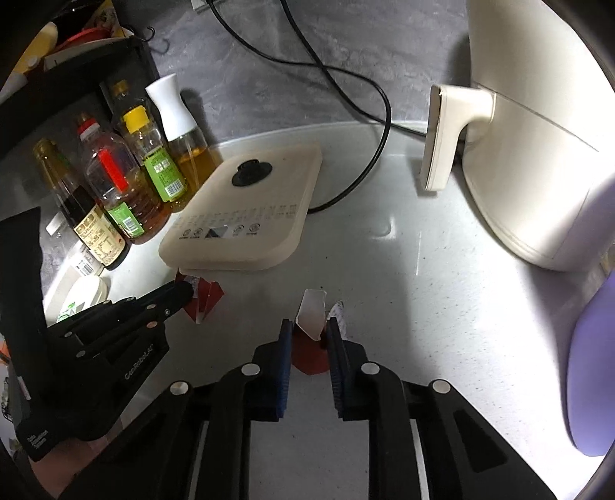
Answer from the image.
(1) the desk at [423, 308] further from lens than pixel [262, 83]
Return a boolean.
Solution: false
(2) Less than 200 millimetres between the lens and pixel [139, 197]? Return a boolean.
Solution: false
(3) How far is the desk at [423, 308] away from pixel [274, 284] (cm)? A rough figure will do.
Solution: 13 centimetres
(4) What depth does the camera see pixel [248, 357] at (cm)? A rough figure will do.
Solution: 17 centimetres
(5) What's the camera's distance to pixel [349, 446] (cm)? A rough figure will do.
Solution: 11 centimetres
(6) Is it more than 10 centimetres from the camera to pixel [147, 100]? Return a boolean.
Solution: true
